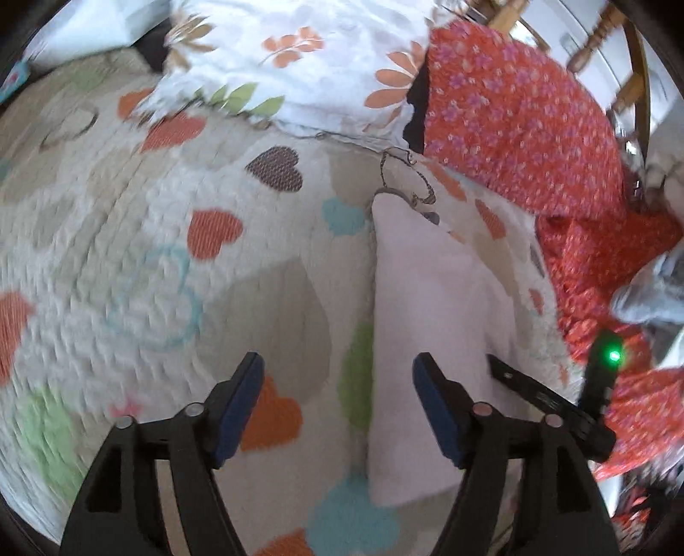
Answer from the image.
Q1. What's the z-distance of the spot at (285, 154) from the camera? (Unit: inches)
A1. about 11.7 inches

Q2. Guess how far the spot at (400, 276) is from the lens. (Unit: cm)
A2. about 23.8 centimetres

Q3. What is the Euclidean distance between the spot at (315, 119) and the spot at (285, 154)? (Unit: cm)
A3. about 7.9 centimetres

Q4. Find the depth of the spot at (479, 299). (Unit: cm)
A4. about 26.5 centimetres

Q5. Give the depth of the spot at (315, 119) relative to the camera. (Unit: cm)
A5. about 31.5 centimetres

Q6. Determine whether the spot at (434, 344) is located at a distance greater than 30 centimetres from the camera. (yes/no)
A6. no

